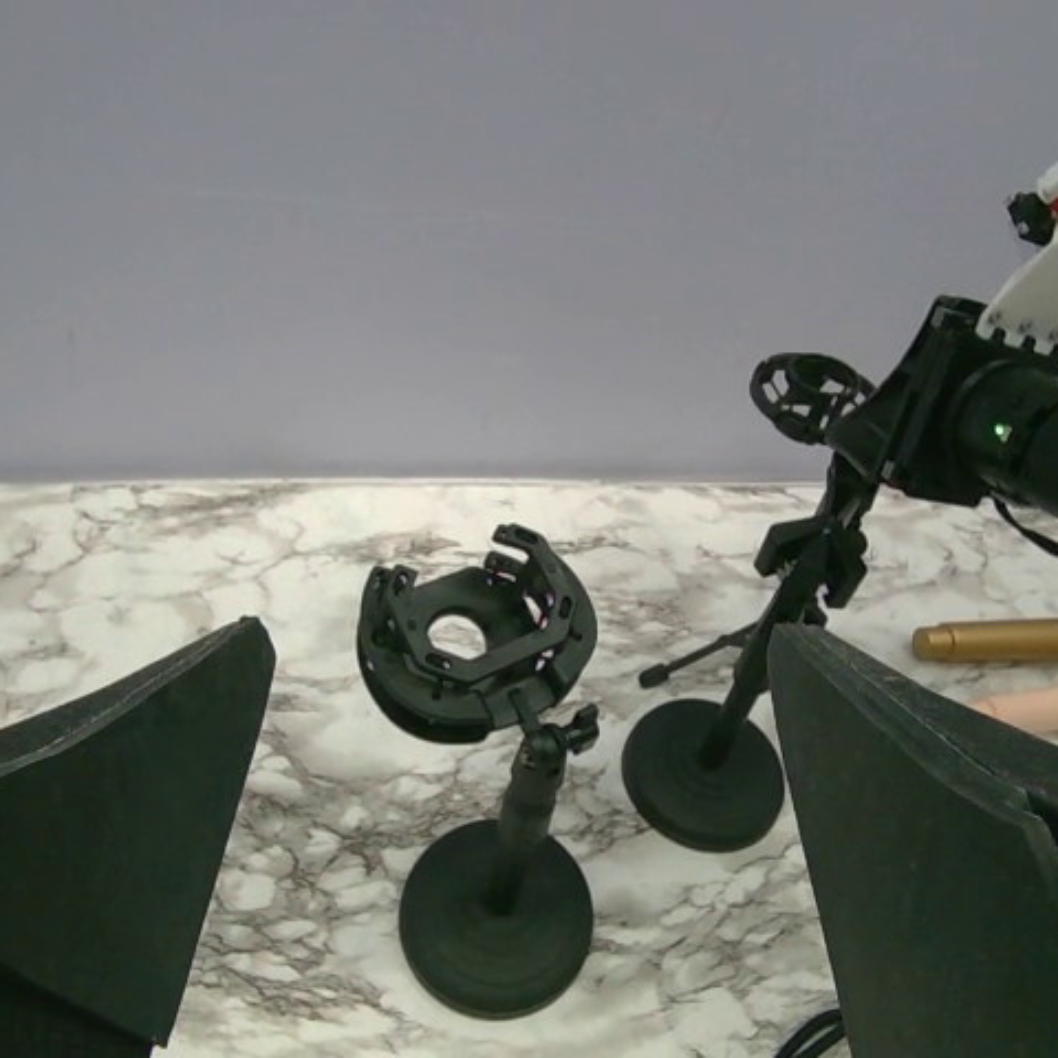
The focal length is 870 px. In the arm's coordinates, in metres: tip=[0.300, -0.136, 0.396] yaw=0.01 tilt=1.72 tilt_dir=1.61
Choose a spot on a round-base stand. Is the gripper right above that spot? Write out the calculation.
Round-base stand: at (710, 810)
Spot straight below the gripper: below the image
Offset right in the image ≈ 0.167 m
Offset up in the image ≈ 0.196 m
Image right, in the arm's axes = (cos(yaw), sin(yaw)) = (cos(0.01), sin(0.01)) = (1.000, 0.010)
Image up, in the arm's axes = (-sin(yaw), cos(yaw)) = (-0.010, 1.000)
Move = offset right × image right + offset up × image up = 0.167 × (1.000, 0.010) + 0.196 × (-0.010, 1.000) = (0.165, 0.198) m
Goal = tip + move = (0.300, -0.136) + (0.165, 0.198) = (0.465, 0.062) m
Distance to move = √(0.165² + 0.198²) = 0.258 m
Lined up (within 0.02 m)? 0.258 ≥ 0.02, so no
